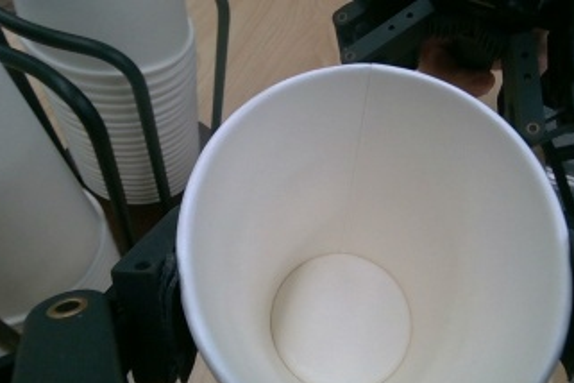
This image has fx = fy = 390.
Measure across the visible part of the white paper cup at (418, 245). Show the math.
True size ≈ 7.1 cm
Edge pixels: (177, 248), (565, 244)
Apparent size = sqrt((565 - 177)^2 + (248 - 244)^2) = 388 px
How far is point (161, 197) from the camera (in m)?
0.226
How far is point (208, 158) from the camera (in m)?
0.073
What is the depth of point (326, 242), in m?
0.131
